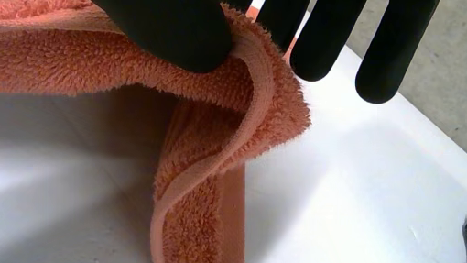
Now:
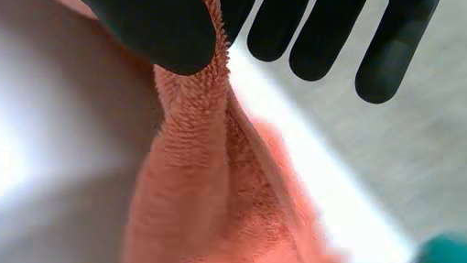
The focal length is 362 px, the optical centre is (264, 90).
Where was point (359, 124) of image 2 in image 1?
[442, 69]
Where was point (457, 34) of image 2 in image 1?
out of view
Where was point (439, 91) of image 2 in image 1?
out of view
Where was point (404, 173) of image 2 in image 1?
out of view
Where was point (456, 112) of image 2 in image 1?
out of view
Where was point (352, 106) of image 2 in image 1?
[432, 52]
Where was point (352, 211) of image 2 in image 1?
[447, 153]
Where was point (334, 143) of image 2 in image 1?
[417, 91]
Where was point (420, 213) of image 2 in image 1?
out of view
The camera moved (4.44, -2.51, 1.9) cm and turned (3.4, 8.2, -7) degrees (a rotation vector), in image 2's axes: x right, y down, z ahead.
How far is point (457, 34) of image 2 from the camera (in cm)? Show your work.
In image 1: out of view, so can't triangulate
Estimated depth: about 53.9 cm
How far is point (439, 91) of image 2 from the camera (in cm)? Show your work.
In image 1: out of view, so can't triangulate
Estimated depth: about 55.2 cm
